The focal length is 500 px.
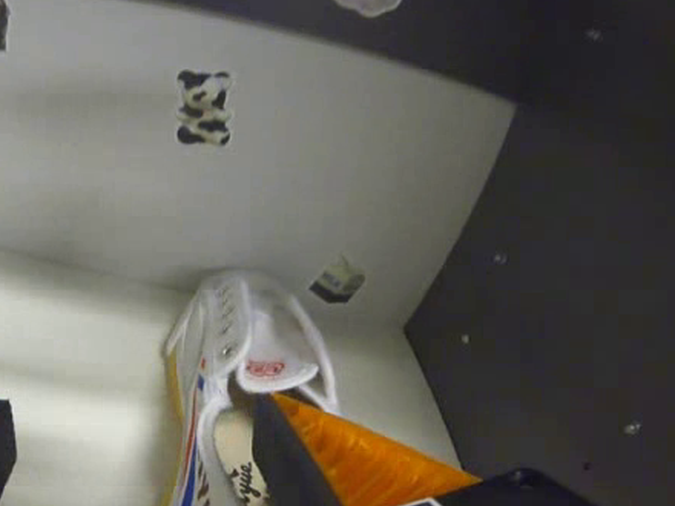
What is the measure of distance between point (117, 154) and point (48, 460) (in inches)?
7.99

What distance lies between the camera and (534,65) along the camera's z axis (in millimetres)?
291

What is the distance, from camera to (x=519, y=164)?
0.30 meters

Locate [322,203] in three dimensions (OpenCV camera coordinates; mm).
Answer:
(-9, -36, 322)

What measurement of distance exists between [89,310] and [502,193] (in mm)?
277

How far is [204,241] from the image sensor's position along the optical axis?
0.32 m

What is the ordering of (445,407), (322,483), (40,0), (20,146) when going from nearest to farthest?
(322,483)
(40,0)
(20,146)
(445,407)

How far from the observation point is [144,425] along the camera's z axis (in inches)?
8.50

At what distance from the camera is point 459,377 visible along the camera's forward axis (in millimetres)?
310

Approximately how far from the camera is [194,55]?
0.25 metres

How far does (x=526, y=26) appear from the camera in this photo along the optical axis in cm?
28.7

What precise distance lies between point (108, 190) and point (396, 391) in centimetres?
24.2

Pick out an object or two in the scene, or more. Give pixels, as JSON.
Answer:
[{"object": "white sneaker", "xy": [220, 463]}]

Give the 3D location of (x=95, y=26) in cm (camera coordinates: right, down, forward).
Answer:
(-12.6, -14.5, 22.3)

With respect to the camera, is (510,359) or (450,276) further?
(450,276)

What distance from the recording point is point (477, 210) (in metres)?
0.34

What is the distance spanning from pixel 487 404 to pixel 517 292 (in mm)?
73

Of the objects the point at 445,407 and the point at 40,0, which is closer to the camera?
the point at 40,0
